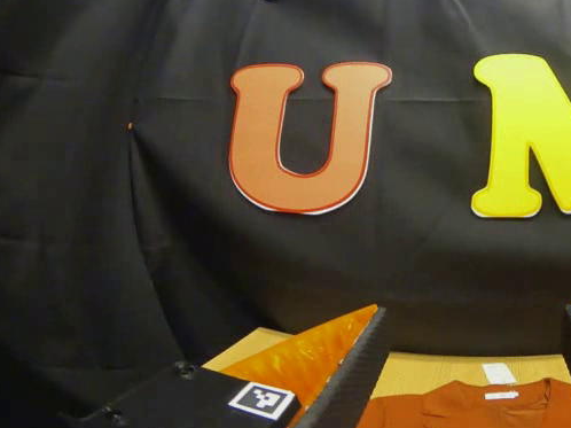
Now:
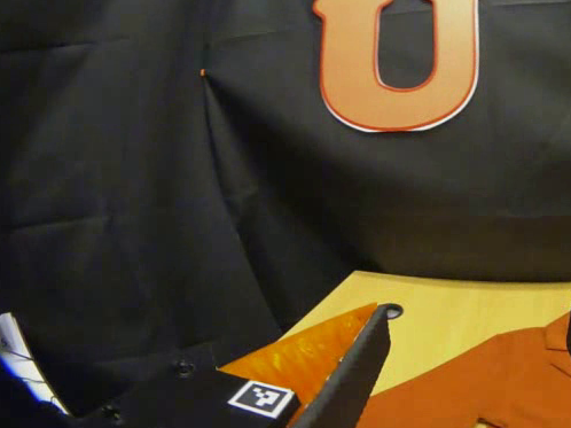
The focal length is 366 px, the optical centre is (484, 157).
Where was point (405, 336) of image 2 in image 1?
hidden
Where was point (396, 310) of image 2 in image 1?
hidden
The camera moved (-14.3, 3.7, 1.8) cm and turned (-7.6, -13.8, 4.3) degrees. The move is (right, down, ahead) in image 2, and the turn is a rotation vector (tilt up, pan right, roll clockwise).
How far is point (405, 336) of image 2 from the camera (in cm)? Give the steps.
Match in image 1: hidden, so can't triangulate
Depth ≈ 51.3 cm
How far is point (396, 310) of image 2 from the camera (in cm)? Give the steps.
Match in image 1: hidden, so can't triangulate
Depth ≈ 59.3 cm
